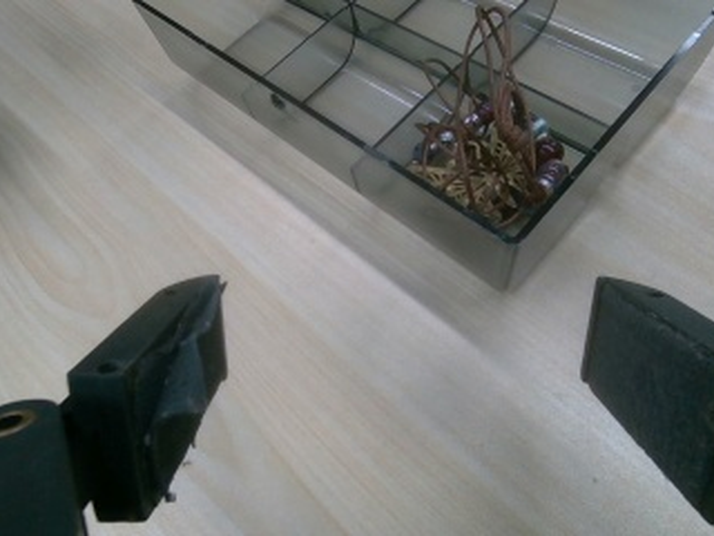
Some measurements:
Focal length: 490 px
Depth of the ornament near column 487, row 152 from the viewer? 164 millimeters
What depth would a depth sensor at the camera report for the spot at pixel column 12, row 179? 225 millimeters
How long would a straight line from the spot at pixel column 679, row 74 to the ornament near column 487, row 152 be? 62 millimeters
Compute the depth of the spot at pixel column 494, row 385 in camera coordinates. 148 millimeters
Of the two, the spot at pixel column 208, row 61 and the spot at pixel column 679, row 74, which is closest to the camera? the spot at pixel column 679, row 74
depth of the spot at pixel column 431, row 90 200 millimeters
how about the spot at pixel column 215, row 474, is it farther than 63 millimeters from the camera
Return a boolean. true
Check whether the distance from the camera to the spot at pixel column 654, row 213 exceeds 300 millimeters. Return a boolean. false
